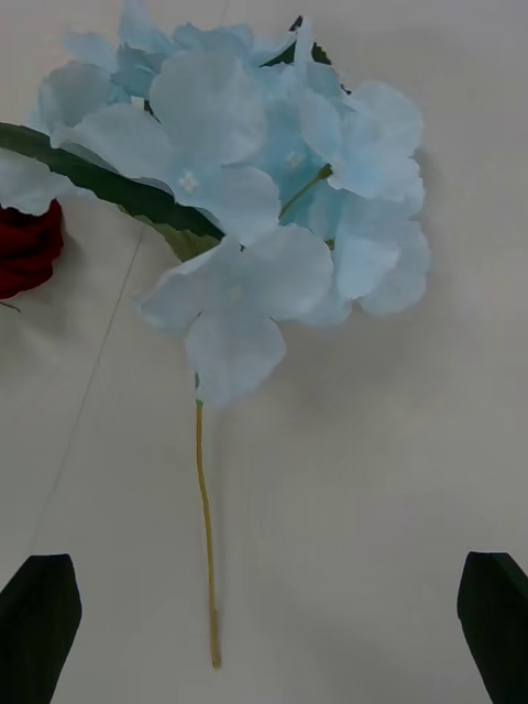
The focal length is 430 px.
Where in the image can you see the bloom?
(265, 176)

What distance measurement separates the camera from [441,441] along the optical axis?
0.639 feet

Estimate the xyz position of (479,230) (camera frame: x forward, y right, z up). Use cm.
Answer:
(18.2, 9.4, 5.2)

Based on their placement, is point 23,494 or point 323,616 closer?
point 323,616

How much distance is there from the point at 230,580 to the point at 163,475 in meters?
0.07

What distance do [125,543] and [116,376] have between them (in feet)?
0.33

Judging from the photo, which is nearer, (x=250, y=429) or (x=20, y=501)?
(x=250, y=429)

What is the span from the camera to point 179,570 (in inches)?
9.70

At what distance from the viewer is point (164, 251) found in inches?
9.11

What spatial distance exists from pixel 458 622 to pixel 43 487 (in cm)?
24.6

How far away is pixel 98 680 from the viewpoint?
275 millimetres

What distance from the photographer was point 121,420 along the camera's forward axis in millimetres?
250

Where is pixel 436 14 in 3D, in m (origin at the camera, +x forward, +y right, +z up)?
(0.181, 0.075, 0.143)

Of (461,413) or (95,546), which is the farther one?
(95,546)

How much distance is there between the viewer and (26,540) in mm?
284

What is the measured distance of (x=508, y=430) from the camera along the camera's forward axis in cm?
18.5

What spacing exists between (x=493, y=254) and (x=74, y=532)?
279 millimetres

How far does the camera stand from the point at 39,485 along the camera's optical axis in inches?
10.86
